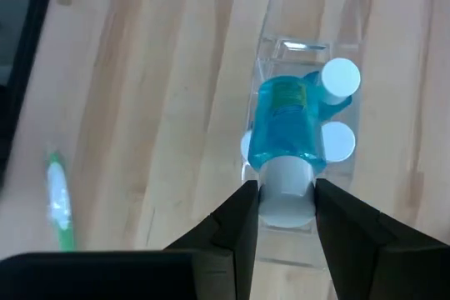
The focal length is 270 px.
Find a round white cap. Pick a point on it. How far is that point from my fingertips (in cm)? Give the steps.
Where the fingertips would meet: at (291, 195), depth: about 10.9 cm
Round white cap: at (337, 133), depth: about 15.2 cm
Ahead = object depth - fingertip depth = 15.2 - 10.9 = 4.3 cm
Right of the fingertips: about 3.0 cm
Down from the fingertips: about -2.7 cm
Total distance = sqrt(ahead^2 + right^2 + down^2) = sqrt(4.3^2 + 3.0^2 + (-2.7)^2) = 5.9 cm
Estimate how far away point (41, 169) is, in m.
0.26
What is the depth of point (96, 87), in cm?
26.1
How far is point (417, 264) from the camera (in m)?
0.05
